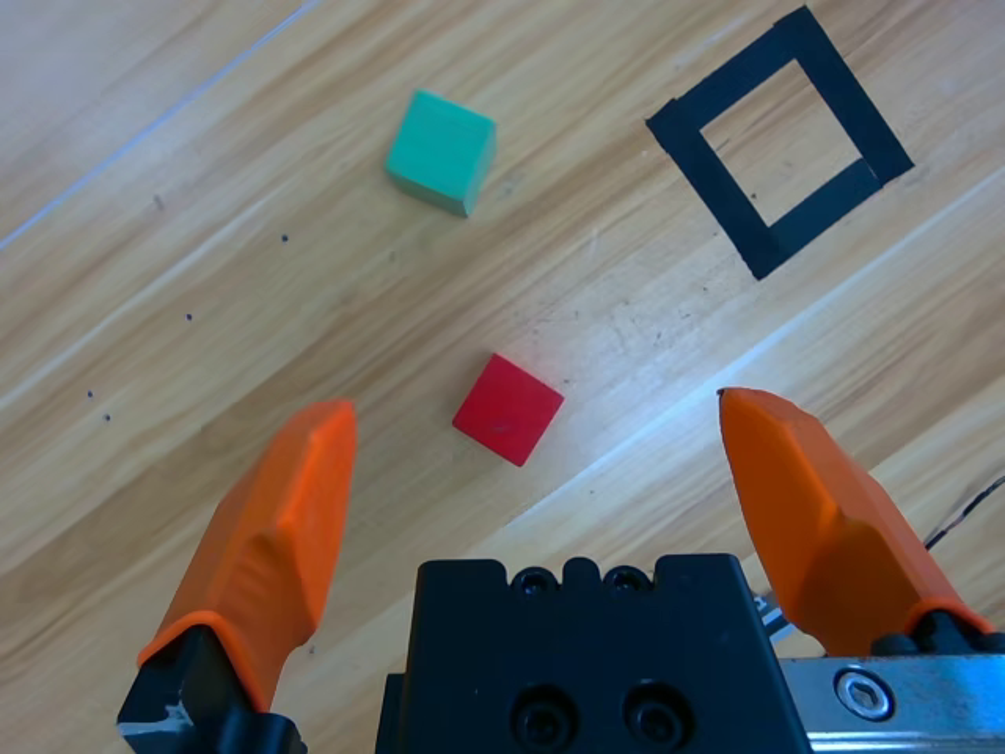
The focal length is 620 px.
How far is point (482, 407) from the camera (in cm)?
29.0
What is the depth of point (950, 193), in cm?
32.1
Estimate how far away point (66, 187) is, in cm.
32.6
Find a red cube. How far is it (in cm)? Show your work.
Location: (511, 407)
Endpoints: (485, 446), (529, 375)
Apparent span = √((529 − 485)² + (446 − 375)²) = 84 px
Real span ≈ 3.9 cm
Depth = focal length × real span / apparent span = 620 × 3.9 / 84 = 28.8 cm
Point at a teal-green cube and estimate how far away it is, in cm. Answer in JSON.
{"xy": [442, 156], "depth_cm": 28.4}
